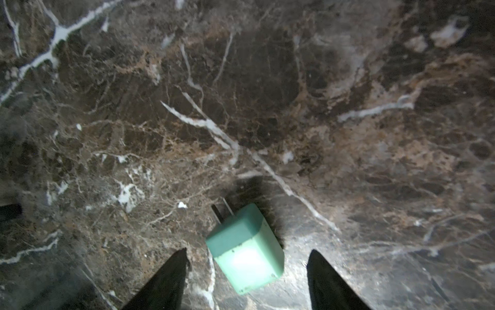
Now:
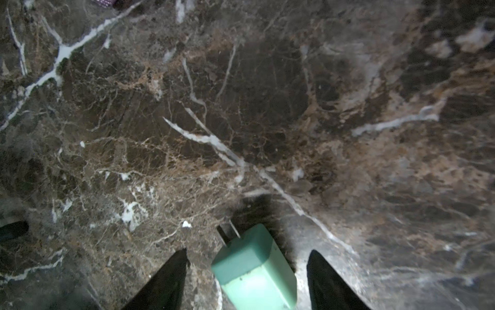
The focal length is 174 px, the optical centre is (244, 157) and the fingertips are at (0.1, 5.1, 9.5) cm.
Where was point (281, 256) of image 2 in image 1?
[270, 232]
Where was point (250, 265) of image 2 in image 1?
[242, 238]
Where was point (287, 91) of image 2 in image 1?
[280, 78]
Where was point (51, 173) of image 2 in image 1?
[46, 155]
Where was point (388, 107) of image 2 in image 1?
[370, 95]
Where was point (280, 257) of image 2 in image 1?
[269, 232]
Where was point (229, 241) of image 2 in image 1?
[222, 219]
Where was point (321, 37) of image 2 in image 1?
[312, 28]
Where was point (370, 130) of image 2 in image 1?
[353, 117]
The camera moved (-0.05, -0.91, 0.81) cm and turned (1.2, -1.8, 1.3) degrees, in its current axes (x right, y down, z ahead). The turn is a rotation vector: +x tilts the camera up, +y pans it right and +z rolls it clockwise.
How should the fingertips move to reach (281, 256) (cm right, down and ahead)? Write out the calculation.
Same point in image 1: (270, 232)
Lens distortion: small
Corrected for the turn = (270, 232) rotated by (-1.2, 1.8, -1.3) degrees = (278, 236)
Disparity in y = 236 - 256 = -20 px
Pixels from centre = 236 - 157 = 79 px
Depth = (focal length × move down - pixels from centre × move ahead) / disparity = (174 × (-0.91) - 79 × 0.81) / (-20) = (-158.34 - 63.99) / (-20) = -222.33 / (-20) = 11.1 cm
Right of the camera ≈ 2.3 cm
Down from the camera ≈ 5.9 cm
From the fingertips = (right, down, depth) - fingertips = (2.3, 5.9, 11.1) - (0.1, 5.1, 9.5) = (2.2, 0.8, 1.6) cm
Is that point where the fingertips would close? maybe
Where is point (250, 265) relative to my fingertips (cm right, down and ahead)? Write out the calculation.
Same point in image 1: (242, 238)
Lens distortion: small
Corrected for the turn = (242, 238) rotated by (-1.2, 1.8, -1.3) degrees = (249, 242)
Disparity in y = 242 - 265 = -23 px
Pixels from centre = 242 - 157 = 85 px
Depth = (focal length × move down - pixels from centre × move ahead) / disparity = (174 × (-0.91) - 85 × 0.81) / (-23) = (-158.34 - 68.85) / (-23) = -227.19 / (-23) = 9.9 cm
Right of the camera ≈ 0.3 cm
Down from the camera ≈ 5.7 cm
From the fingertips = (right, down, depth) - fingertips = (0.3, 5.7, 9.9) - (0.1, 5.1, 9.5) = (0.2, 0.6, 0.4) cm
Is that point where the fingertips would close? yes
